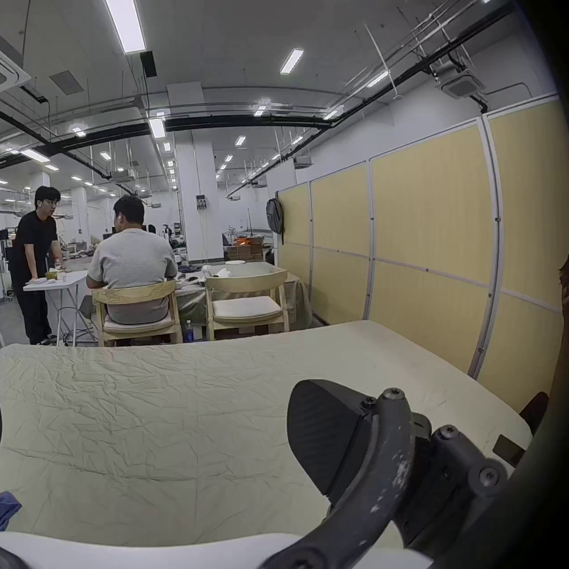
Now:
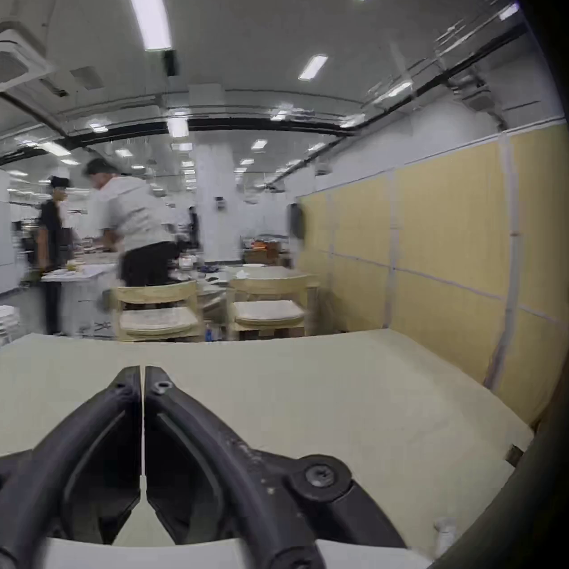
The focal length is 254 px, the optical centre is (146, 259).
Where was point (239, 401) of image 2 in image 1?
[212, 402]
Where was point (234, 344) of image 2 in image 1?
[211, 343]
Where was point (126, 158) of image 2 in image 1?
[108, 161]
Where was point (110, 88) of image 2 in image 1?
[88, 92]
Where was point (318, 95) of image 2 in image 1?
[297, 89]
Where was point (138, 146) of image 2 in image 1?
[119, 149]
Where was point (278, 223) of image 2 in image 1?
[262, 218]
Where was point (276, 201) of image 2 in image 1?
[259, 196]
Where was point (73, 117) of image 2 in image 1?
[54, 122]
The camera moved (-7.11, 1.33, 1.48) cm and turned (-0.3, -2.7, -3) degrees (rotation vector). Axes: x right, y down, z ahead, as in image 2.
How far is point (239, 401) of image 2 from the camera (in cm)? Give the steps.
Same point in image 1: (212, 402)
Lens distortion: too large to triangulate
Estimated depth ≈ 68.5 cm
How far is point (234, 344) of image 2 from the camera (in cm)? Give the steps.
Same point in image 1: (211, 343)
Lens distortion: too large to triangulate
Estimated depth ≈ 110.1 cm
